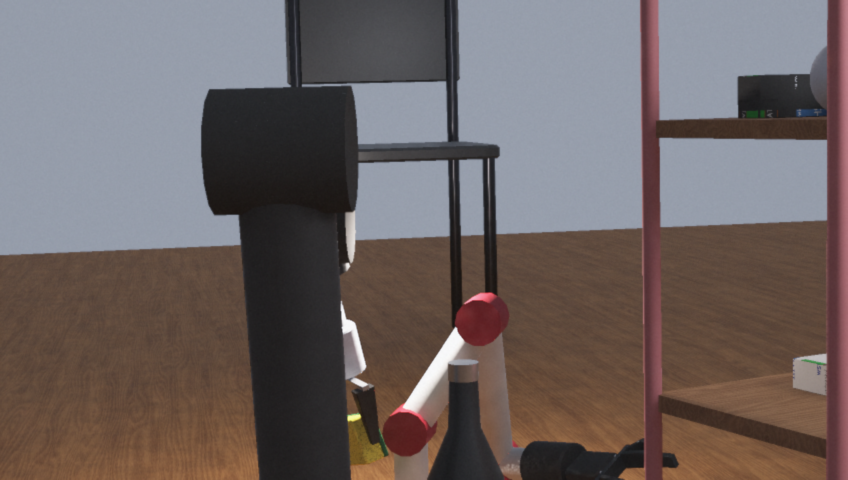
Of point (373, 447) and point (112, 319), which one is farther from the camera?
point (112, 319)
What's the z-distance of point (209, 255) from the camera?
about 5.37 metres
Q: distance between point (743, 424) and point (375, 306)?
about 2.70 metres
